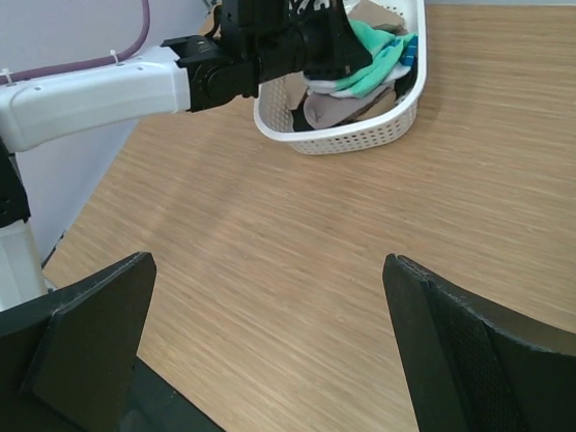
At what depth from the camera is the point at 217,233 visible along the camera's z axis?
0.63 meters

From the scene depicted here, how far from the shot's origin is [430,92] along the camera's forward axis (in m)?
0.58

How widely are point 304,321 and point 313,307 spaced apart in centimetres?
2.2

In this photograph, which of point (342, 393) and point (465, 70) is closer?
point (342, 393)

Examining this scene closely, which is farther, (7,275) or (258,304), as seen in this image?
(258,304)

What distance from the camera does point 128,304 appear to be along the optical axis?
0.12m

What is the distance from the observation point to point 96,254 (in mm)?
730

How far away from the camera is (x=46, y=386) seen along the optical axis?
78mm

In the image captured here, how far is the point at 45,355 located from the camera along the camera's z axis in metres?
0.08

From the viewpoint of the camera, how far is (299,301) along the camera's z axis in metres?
0.53

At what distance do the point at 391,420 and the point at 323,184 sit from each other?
1.018 ft

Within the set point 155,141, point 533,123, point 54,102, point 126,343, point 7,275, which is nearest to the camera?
point 126,343

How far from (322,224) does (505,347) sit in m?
0.49

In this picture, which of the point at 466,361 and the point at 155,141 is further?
the point at 155,141

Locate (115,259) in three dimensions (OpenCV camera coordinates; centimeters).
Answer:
(-30.4, 7.7, 70.4)

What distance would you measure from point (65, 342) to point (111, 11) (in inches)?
35.30

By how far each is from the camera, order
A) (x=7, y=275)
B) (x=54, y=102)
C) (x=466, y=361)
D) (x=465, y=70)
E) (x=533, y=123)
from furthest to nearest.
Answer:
(x=465, y=70)
(x=533, y=123)
(x=7, y=275)
(x=54, y=102)
(x=466, y=361)

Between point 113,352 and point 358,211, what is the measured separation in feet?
1.53

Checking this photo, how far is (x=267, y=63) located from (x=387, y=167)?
0.715 ft

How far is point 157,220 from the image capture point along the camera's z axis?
700 mm

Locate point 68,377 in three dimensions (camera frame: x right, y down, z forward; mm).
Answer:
(-48, 35, 86)

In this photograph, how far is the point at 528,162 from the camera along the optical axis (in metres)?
0.49

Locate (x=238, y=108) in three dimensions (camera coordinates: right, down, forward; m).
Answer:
(-0.090, -0.196, 0.734)
